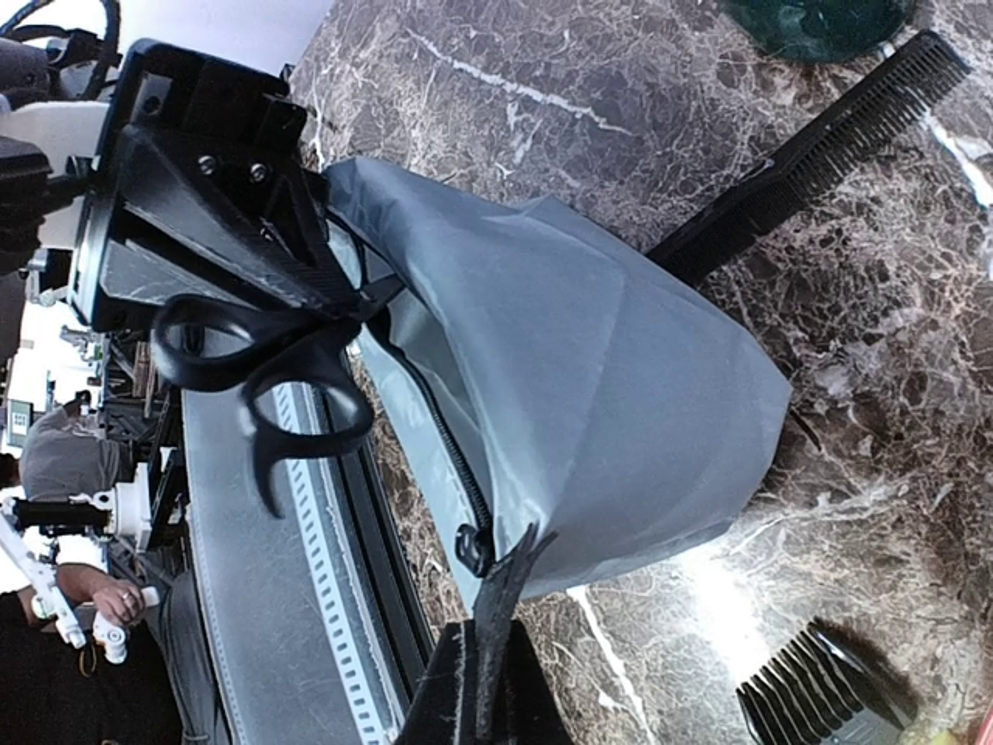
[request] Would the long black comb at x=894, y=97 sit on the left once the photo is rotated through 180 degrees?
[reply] yes
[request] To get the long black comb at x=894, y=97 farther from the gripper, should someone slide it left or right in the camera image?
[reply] right
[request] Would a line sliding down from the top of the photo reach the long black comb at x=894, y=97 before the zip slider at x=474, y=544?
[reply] yes
